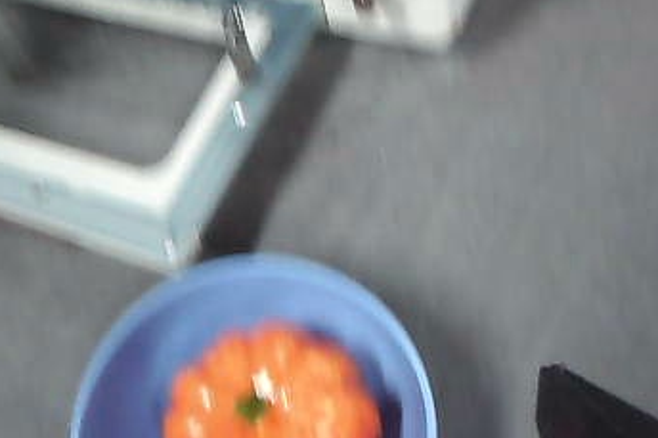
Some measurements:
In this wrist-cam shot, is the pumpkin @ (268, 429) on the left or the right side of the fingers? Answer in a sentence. In this image, the pumpkin @ (268, 429) sits on the gripper's right.
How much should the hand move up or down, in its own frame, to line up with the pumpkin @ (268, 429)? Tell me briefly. It's 0.121 m down.
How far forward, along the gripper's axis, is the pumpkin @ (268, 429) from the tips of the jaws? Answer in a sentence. The fingertips would draw even with the pumpkin @ (268, 429) after a forward move of 0.155 m.
